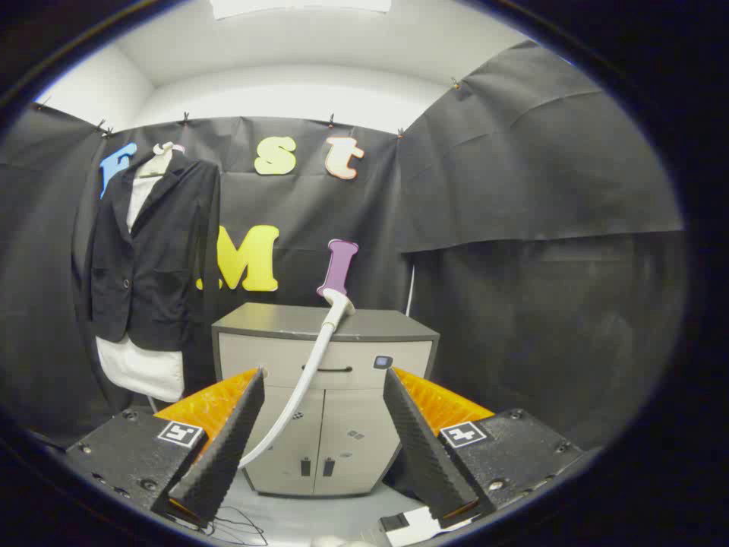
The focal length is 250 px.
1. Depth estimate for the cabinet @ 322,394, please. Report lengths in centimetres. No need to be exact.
50 cm
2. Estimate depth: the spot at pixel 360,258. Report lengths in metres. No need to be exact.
1.12 m
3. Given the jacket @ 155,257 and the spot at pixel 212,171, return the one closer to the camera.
the jacket @ 155,257
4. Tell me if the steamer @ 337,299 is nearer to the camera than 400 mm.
nope
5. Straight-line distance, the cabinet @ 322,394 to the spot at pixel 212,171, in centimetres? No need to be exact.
75 cm
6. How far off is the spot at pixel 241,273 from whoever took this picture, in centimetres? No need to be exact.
93 cm
